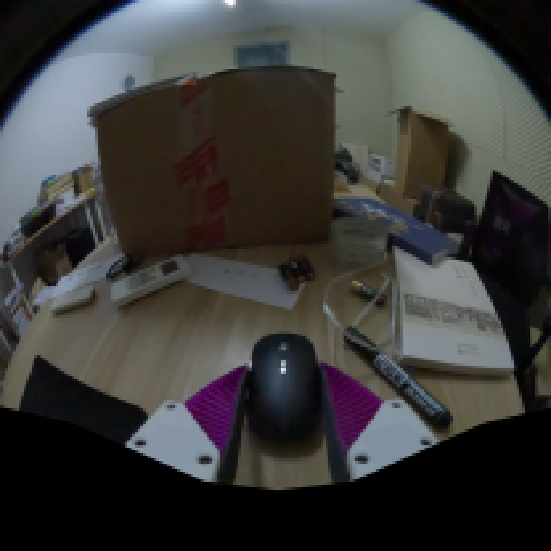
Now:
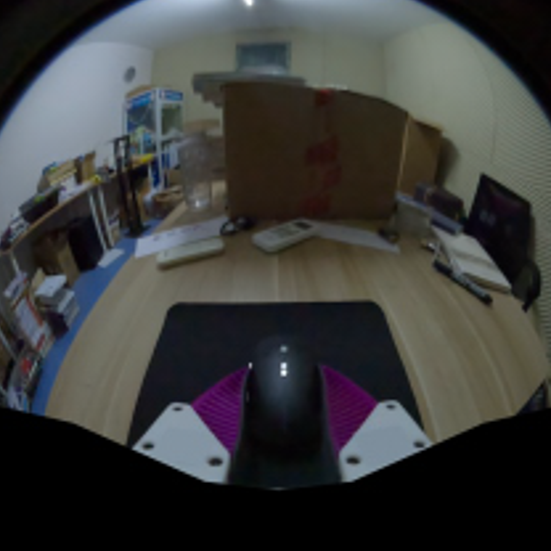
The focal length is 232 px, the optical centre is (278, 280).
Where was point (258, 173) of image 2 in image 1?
[133, 205]
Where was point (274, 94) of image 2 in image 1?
[135, 110]
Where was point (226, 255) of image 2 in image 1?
[90, 306]
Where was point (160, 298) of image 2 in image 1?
[40, 344]
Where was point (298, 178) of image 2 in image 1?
[174, 204]
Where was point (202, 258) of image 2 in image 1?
[75, 307]
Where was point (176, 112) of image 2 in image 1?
hidden
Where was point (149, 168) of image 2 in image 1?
hidden
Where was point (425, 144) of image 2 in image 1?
[431, 141]
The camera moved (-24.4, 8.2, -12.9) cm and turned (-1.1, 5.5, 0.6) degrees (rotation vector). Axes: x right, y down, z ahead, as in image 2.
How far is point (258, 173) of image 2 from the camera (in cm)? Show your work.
Match in image 1: (133, 205)
Lens distortion: too large to triangulate
Depth by eye ≈ 43.2 cm
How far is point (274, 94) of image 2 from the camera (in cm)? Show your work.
Match in image 1: (135, 110)
Lens distortion: too large to triangulate
Depth by eye ≈ 33.4 cm
